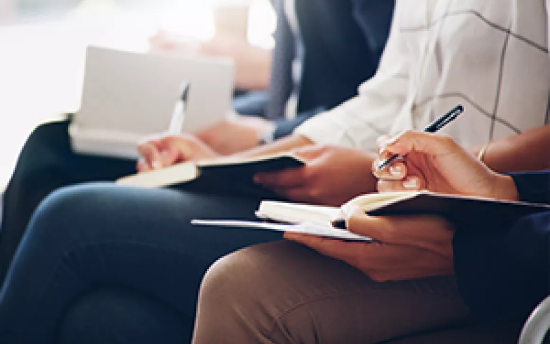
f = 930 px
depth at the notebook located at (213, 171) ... 107.1 cm.
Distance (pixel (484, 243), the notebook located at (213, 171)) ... 35.7 cm.
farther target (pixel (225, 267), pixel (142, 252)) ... Pixel (142, 252).
